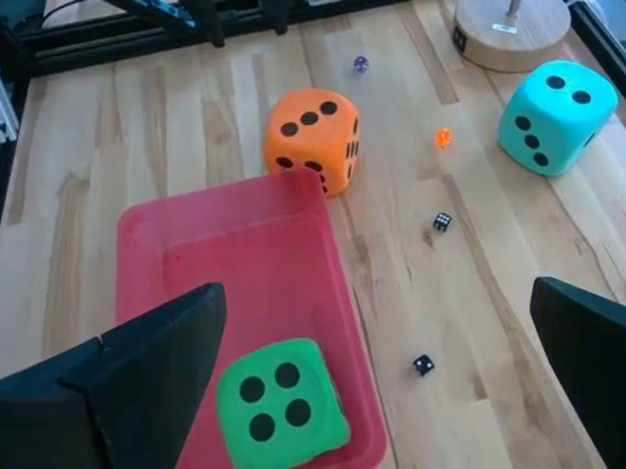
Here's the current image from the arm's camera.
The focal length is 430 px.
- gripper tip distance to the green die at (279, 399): 21 cm
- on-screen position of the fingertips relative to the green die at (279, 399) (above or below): above
